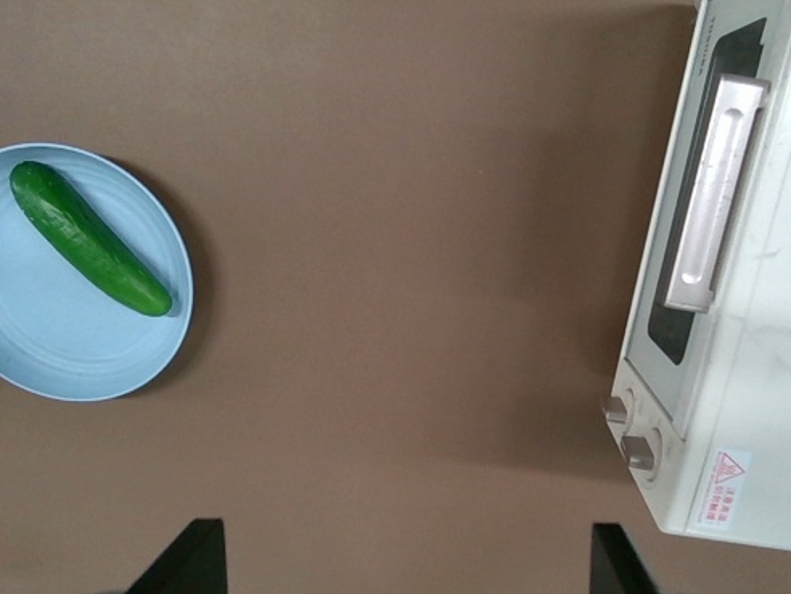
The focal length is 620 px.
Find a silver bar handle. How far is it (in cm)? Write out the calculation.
Pixel: (714, 189)
Opposite edges: (682, 309), (745, 78)
Span in the image = √((745 - 682)² + (309 - 78)²) = 239 px
Actual span ≈ 13.3 cm
Depth = focal length × actual span / span in the image = 620 × 13.3 / 239 = 34.5 cm
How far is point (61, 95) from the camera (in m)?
0.515
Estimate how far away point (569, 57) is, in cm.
51.3
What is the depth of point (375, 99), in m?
0.519
